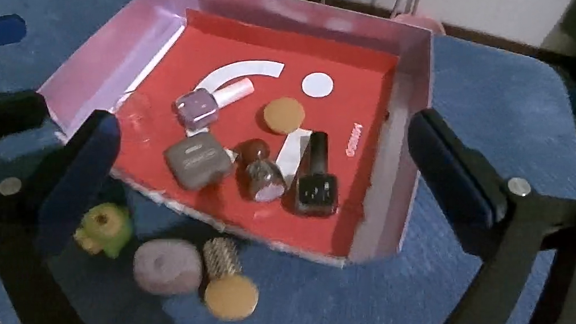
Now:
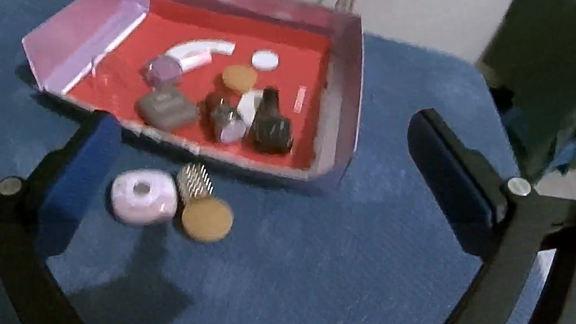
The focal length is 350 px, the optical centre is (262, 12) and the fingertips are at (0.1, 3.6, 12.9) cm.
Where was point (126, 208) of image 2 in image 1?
[147, 283]
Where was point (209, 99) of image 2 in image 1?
[246, 148]
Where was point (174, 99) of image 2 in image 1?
[205, 151]
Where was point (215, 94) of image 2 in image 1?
[254, 142]
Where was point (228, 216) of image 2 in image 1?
[253, 296]
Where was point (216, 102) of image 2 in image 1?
[253, 155]
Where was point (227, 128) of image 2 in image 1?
[262, 191]
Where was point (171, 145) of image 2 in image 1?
[193, 219]
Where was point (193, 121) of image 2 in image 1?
[228, 173]
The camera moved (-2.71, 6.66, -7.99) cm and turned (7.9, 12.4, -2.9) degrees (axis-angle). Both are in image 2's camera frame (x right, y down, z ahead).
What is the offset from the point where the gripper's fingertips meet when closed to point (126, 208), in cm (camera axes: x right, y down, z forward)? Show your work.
Match in image 1: (147, 283)
Lens distortion: too large to triangulate
Depth by eye ≈ 21.4 cm
Right of the camera ≈ -10.0 cm
Down from the camera ≈ 14.4 cm
From the fingertips = (right, down, depth) - fingertips = (-10.0, 14.4, 21.4) - (0.1, 3.6, 12.9) = (-10.1, 10.8, 8.5) cm
Would closing now pinch that exact spot? no
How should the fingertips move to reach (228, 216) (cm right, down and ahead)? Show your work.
Match in image 1: (253, 296)
Lens distortion: too large to triangulate
Depth by eye ≈ 22.8 cm
Right of the camera ≈ -2.6 cm
Down from the camera ≈ 15.2 cm
From the fingertips = (right, down, depth) - fingertips = (-2.6, 15.2, 22.8) - (0.1, 3.6, 12.9) = (-2.7, 11.6, 9.9) cm
Would closing now pinch that exact spot? no
